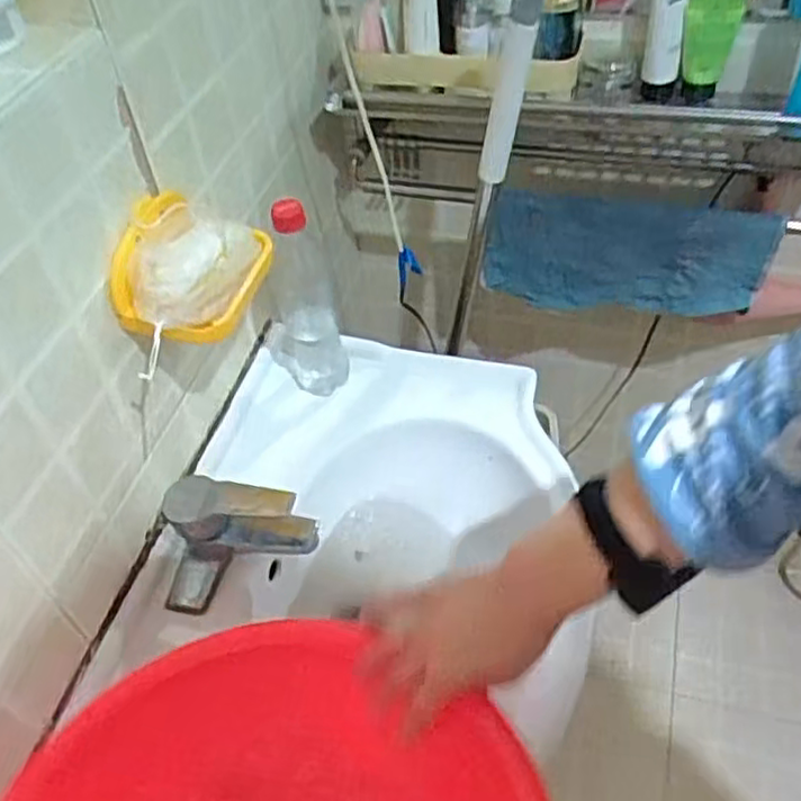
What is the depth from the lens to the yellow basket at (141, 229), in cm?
66.3
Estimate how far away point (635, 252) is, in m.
0.955
